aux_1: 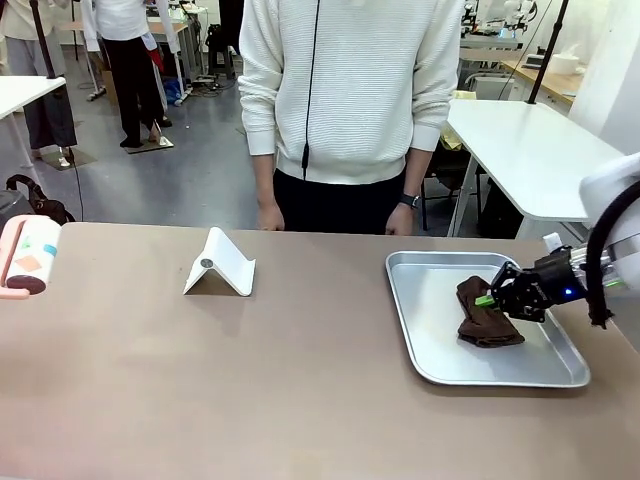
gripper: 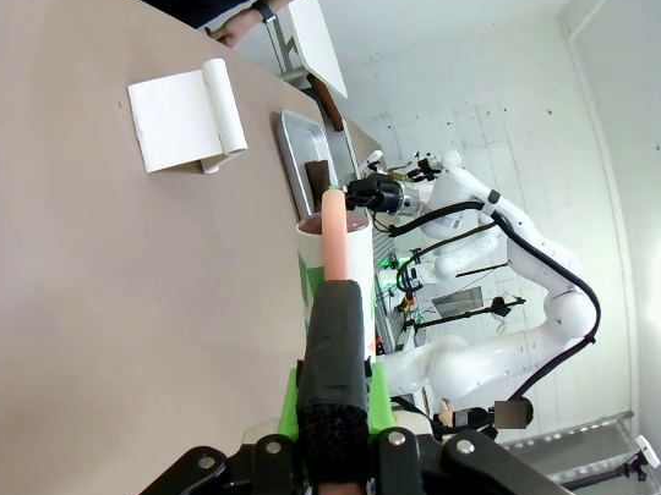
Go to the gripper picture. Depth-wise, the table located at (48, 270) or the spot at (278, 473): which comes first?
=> the spot at (278, 473)
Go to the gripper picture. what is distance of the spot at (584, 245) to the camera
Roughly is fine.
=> 12 ft
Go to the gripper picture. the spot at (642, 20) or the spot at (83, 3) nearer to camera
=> the spot at (83, 3)
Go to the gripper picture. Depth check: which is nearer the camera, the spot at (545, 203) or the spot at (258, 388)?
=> the spot at (258, 388)
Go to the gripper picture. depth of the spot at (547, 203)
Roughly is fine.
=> 13 ft
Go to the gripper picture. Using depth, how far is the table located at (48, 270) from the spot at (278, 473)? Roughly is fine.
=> 1 ft
